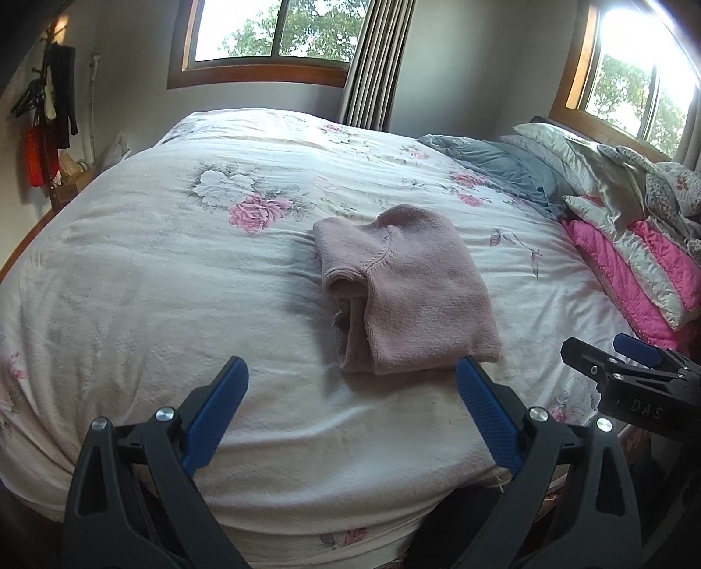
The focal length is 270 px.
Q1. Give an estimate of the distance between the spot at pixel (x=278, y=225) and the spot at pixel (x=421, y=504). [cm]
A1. About 42.5 cm.

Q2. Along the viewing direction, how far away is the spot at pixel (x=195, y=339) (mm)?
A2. Maybe 235 mm.

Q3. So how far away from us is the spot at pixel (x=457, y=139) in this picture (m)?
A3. I'd estimate 1.137 m.

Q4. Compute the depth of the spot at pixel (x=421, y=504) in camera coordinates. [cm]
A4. Approximately 19.8 cm.

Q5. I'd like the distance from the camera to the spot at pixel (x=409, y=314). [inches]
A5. 12.1 in from the camera.

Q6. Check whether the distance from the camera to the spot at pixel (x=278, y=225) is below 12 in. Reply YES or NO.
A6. NO.

